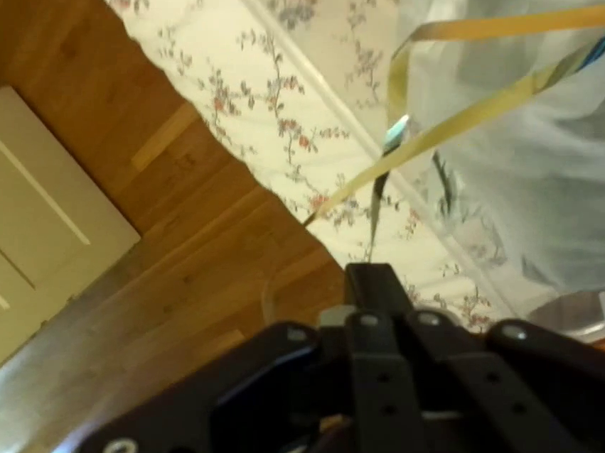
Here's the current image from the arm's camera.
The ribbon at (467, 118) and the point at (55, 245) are 1.78 metres apart.
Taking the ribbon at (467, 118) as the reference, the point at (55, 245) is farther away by 1.53 metres.
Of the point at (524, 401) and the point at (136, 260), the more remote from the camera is the point at (136, 260).
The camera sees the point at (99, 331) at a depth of 2.36 metres.
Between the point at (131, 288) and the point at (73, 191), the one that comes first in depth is the point at (73, 191).
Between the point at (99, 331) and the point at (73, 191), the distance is 0.81 metres.
